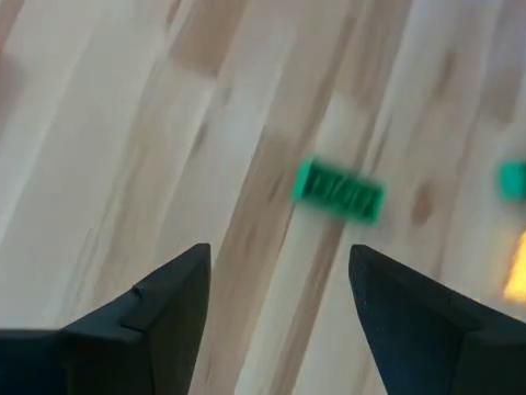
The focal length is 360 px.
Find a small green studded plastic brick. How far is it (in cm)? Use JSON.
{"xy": [331, 188], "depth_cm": 25.8}
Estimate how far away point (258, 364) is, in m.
0.260
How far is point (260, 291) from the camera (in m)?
0.263
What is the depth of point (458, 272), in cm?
30.6
